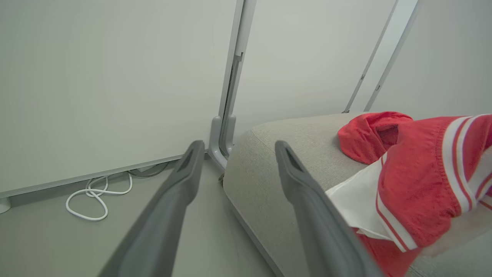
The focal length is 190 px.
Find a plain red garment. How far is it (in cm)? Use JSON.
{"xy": [368, 135], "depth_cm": 39.4}
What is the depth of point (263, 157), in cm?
45.6
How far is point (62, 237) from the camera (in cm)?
48.1
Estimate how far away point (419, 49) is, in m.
1.073
